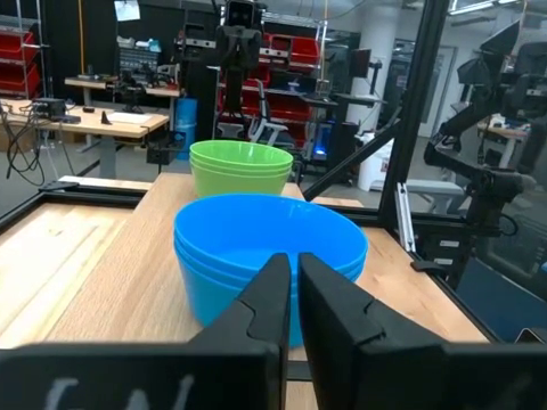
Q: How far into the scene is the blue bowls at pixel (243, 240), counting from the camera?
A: 28 centimetres.
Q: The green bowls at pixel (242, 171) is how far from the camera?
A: Around 37 centimetres.
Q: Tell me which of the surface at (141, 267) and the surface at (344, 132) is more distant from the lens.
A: The surface at (344, 132), it's more distant.
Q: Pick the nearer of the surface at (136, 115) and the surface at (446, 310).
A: Closer: the surface at (446, 310)
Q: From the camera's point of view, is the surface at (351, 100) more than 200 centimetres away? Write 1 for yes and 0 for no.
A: 1
